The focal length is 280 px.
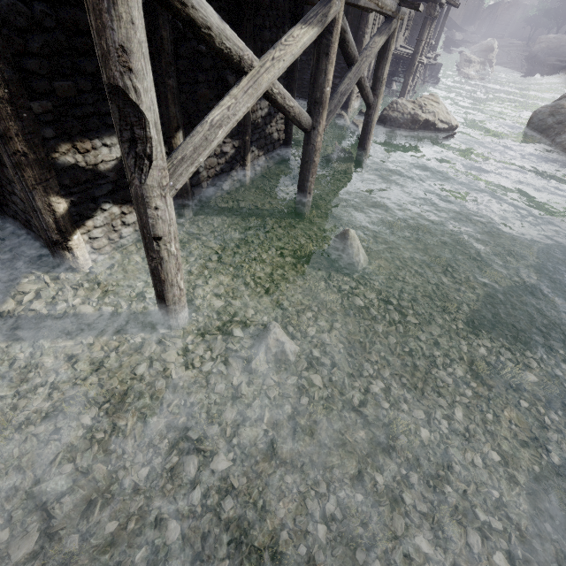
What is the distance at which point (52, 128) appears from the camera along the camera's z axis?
13.3 ft

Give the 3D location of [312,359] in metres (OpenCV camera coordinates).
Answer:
(0.50, 1.28, 4.73)

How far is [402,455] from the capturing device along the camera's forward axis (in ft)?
12.9

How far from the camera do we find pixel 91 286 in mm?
5070

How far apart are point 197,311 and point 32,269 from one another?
3009 mm

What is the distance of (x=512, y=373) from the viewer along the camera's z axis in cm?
511

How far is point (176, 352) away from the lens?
449cm

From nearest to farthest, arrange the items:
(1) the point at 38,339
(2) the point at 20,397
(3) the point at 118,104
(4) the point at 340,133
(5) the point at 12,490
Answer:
(3) the point at 118,104 → (5) the point at 12,490 → (2) the point at 20,397 → (1) the point at 38,339 → (4) the point at 340,133

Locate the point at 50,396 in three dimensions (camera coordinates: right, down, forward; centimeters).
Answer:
(-307, 150, 374)

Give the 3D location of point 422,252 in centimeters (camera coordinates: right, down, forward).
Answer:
(375, -82, 762)

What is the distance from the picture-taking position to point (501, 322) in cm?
611

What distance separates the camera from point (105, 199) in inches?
202

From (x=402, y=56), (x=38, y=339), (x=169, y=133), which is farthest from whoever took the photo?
(x=402, y=56)

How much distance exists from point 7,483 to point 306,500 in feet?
10.9

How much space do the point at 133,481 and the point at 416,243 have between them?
7895mm

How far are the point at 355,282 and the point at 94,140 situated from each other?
5.49m

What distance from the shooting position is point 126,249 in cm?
586

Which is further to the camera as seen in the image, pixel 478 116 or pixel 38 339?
pixel 478 116

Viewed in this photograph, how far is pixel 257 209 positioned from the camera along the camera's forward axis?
7773mm

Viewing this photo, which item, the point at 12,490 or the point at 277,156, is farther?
the point at 277,156

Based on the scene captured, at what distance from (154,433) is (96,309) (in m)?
2.40

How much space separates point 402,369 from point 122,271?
5.49m

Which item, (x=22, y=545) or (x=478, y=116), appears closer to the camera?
(x=22, y=545)
